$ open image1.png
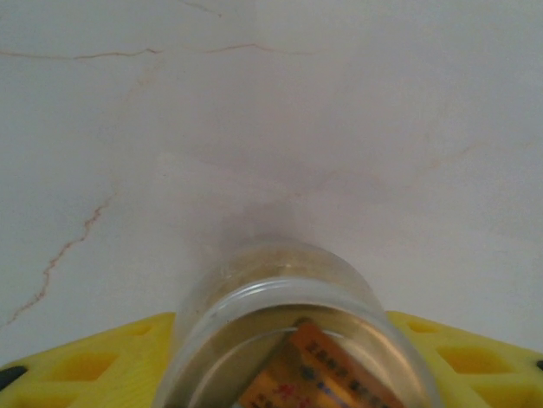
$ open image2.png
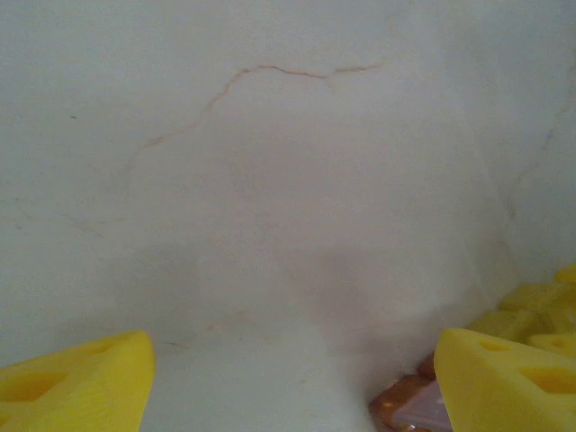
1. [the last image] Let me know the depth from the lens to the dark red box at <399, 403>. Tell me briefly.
13.9 cm, roughly.
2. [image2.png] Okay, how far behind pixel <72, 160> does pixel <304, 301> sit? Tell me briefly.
Roughly 2.1 cm.
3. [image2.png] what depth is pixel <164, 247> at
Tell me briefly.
Close to 12.8 cm.
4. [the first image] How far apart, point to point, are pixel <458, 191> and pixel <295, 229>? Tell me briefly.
It comes to 7.2 cm.
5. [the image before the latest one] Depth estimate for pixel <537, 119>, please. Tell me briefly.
Somewhere near 14.8 cm.
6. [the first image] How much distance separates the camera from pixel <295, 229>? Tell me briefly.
Looks like 14.0 cm.
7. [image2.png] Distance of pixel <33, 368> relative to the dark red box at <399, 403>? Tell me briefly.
Best guess: 12.5 cm.
